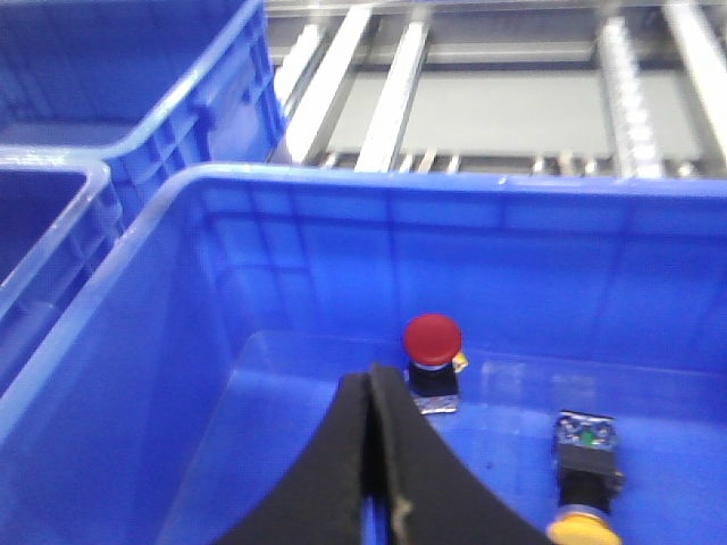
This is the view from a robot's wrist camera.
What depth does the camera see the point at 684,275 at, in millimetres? Maybe 328 mm.
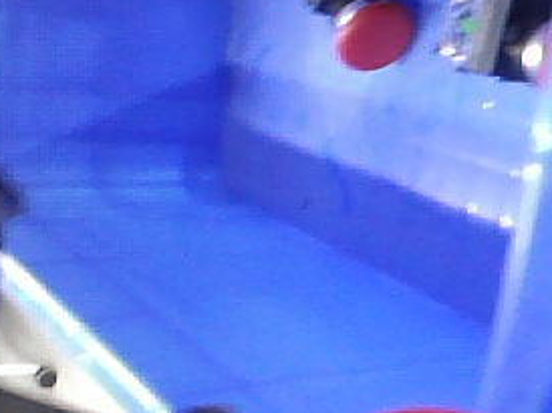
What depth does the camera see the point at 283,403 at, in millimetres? Maybe 337 mm.
